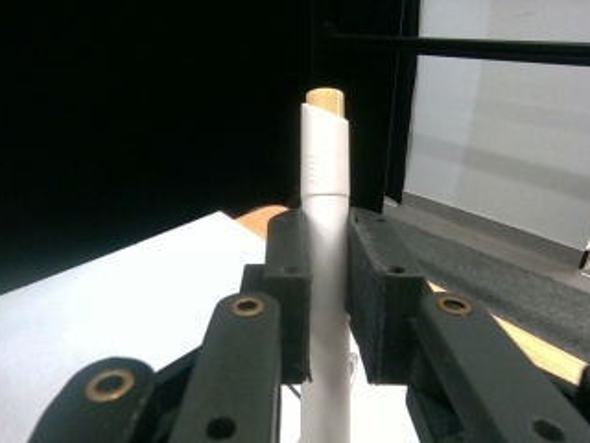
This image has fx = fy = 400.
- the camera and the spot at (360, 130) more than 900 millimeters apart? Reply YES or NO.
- YES
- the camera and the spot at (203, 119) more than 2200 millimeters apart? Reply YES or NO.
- NO
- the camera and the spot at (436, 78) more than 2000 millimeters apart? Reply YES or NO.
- NO
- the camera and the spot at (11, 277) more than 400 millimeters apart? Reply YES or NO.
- YES
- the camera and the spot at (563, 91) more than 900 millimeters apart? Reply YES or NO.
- YES
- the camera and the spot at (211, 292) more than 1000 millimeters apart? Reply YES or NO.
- NO
